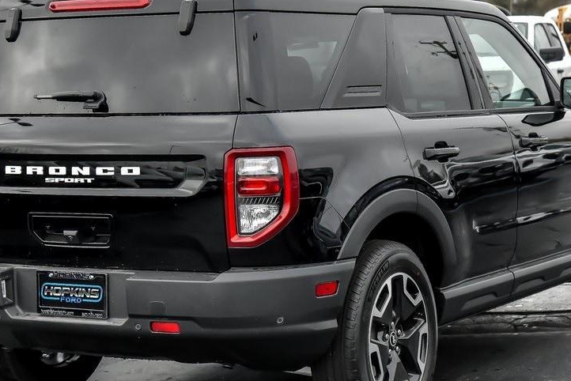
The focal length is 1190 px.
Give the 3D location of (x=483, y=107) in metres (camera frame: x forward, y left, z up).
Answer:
(5.66, -0.94, 0.40)

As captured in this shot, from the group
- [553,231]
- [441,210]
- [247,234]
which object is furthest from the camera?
[553,231]

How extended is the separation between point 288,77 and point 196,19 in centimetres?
41

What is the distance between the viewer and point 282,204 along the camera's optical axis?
4.30 metres

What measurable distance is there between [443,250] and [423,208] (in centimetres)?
29

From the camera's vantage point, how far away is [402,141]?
16.2 feet

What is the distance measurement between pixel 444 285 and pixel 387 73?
1.00 m

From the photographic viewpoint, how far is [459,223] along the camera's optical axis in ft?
17.4

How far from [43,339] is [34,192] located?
0.58m

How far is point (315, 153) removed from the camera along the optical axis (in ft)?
14.5

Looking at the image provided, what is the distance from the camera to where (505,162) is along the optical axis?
18.5 feet

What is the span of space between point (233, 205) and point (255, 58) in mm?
560

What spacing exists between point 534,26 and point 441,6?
53.2 feet

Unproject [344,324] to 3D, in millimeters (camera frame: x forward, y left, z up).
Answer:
(4591, -227, -516)

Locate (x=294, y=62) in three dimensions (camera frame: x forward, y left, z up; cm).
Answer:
(456, -3, 49)

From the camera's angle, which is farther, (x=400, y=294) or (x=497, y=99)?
(x=497, y=99)

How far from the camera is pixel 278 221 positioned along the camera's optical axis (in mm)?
4285

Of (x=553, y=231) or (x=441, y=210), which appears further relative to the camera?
(x=553, y=231)

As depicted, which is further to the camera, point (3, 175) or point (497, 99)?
point (497, 99)

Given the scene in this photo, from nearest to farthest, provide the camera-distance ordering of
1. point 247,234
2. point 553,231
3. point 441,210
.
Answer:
point 247,234 → point 441,210 → point 553,231

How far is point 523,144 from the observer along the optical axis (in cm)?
581

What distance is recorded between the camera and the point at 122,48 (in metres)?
4.59

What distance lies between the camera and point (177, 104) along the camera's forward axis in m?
4.46
